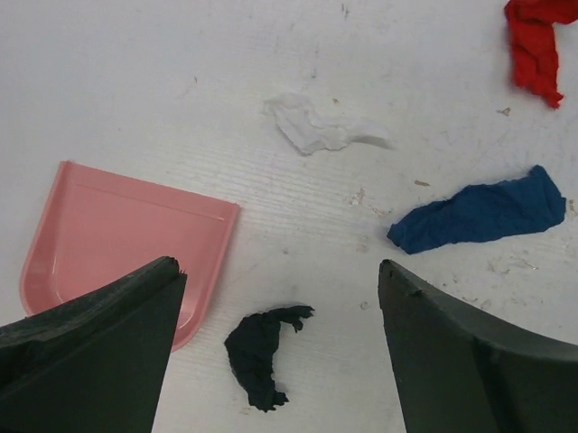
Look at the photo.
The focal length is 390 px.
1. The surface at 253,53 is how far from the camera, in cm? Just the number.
32.2
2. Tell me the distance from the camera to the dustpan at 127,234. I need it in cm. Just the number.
31.5
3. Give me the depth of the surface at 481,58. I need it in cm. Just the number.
32.3
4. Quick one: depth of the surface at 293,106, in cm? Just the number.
30.6
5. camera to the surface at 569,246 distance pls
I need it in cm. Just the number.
31.8
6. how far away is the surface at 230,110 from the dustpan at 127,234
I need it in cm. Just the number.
13.1
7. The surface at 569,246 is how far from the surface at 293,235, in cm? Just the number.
22.8
